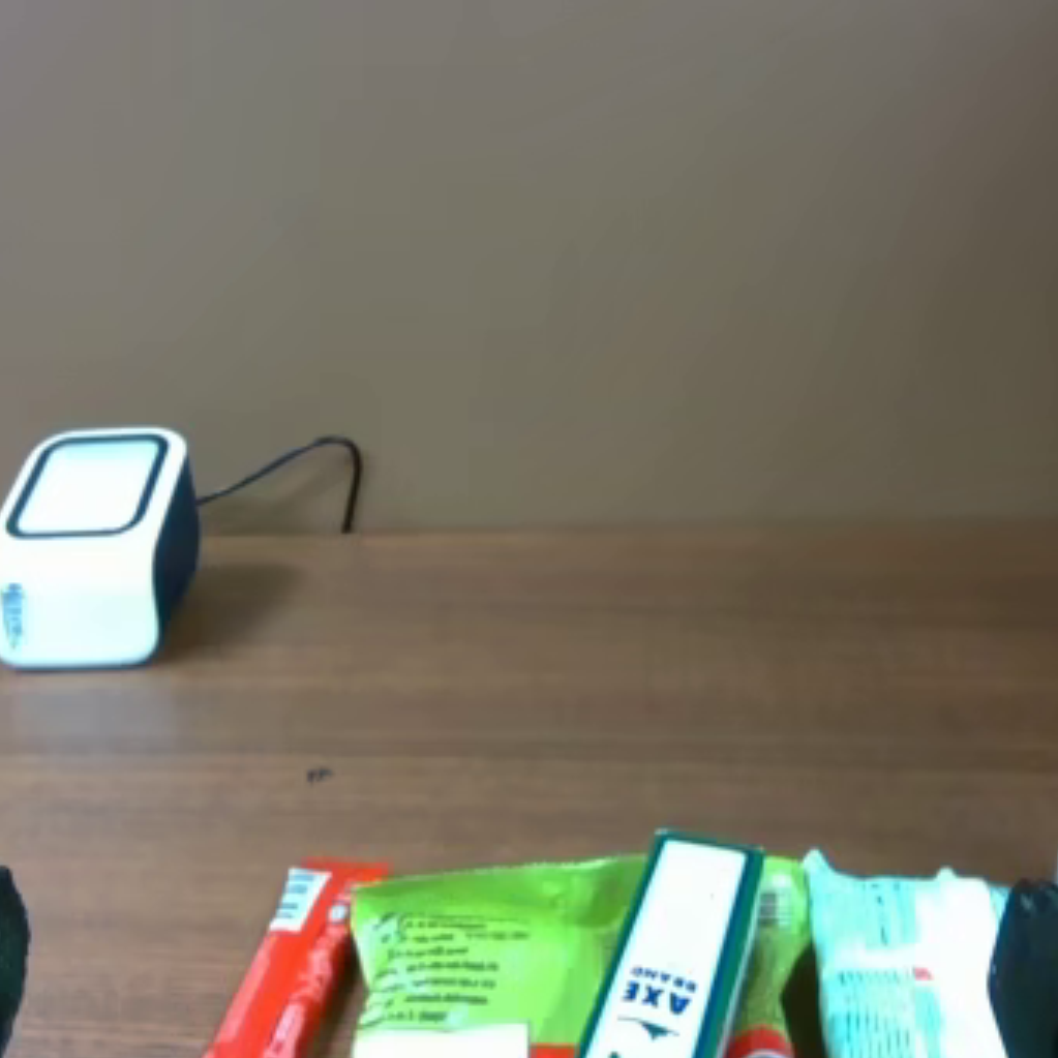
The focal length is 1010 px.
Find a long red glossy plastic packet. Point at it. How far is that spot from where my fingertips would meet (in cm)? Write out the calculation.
Where the fingertips would meet: at (506, 925), depth ≈ 9.5 cm
Long red glossy plastic packet: at (274, 1037), depth ≈ 29.1 cm
Forward = object depth - fingertip depth = 29.1 - 9.5 = 19.6 cm
Right of the fingertips ≈ -6.8 cm
Down from the fingertips ≈ 10.5 cm
Distance = √(forward² + right² + down²) = √(19.6² + (-6.8)² + 10.5²) = 23.3 cm
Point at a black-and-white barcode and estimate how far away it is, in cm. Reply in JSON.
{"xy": [302, 882], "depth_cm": 35.1}
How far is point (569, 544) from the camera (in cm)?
61.1
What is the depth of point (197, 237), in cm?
56.8
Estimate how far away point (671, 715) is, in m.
0.45
